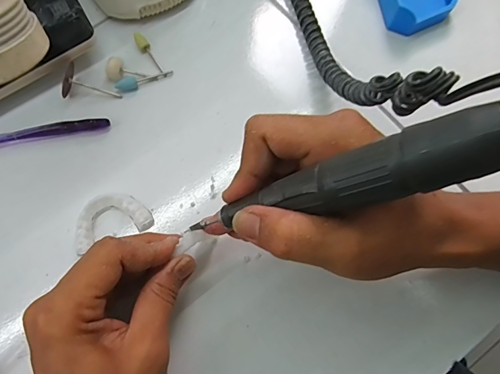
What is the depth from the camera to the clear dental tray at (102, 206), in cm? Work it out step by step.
Opposite edges: (75, 247), (153, 217)
Physical span across the line of sight ≈ 6.5 cm
Span in the image = sqrt((153 - 75)^2 + (247 - 217)^2) = 84 px
Focal length ≈ 380 px
Distance = focal length * physical span / span in the image = 380 * 6.5 / 84 = 29.4 cm
